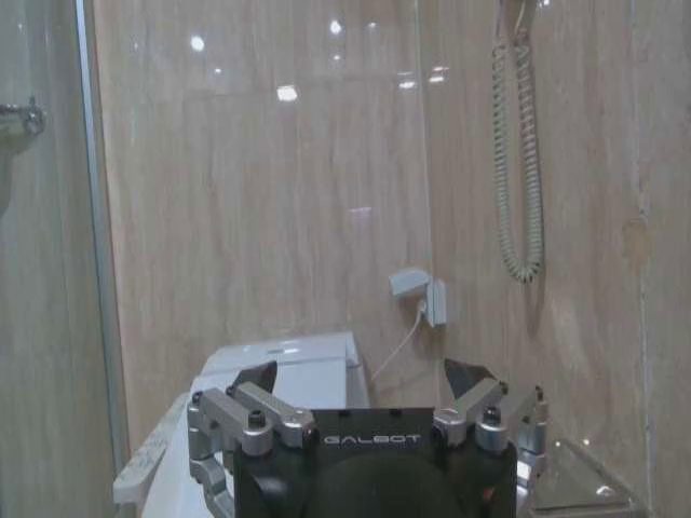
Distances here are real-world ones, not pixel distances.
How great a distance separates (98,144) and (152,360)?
51.9 centimetres

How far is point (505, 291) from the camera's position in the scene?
1.900 feet

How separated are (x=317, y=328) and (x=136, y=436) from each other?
627 millimetres

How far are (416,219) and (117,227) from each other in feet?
3.004

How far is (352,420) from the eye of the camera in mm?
149

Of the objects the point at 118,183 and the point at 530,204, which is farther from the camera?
the point at 118,183

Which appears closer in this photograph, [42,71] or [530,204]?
[530,204]

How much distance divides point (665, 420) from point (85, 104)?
1.349m

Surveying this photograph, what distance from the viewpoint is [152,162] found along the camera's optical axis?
1.070m

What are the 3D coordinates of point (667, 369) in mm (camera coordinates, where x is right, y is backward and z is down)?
(269, -290, 65)

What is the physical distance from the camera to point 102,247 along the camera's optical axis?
105.9cm

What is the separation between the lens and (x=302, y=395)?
0.753 m

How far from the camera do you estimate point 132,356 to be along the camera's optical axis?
109.4 centimetres

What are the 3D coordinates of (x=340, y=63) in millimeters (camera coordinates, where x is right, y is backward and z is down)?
(-16, -1052, -455)

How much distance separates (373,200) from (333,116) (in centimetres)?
22.4

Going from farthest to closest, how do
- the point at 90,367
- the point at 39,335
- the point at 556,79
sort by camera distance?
1. the point at 90,367
2. the point at 39,335
3. the point at 556,79

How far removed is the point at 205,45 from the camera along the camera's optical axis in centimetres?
105.8

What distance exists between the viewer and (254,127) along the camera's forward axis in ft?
3.479

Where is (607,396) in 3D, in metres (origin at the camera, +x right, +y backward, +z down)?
(0.270, -0.359, 0.102)

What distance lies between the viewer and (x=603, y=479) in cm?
35.3

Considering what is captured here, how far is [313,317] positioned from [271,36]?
64.9 cm

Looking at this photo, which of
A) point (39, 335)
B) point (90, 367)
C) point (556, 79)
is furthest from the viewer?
point (90, 367)
